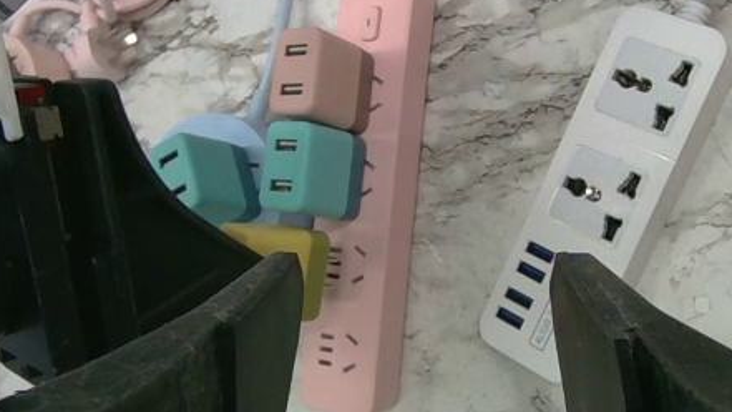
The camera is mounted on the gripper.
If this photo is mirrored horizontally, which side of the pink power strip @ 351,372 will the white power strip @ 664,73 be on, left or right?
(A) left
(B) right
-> (A) left
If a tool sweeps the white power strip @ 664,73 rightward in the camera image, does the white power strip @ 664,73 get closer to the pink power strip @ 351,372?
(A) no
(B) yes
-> (A) no
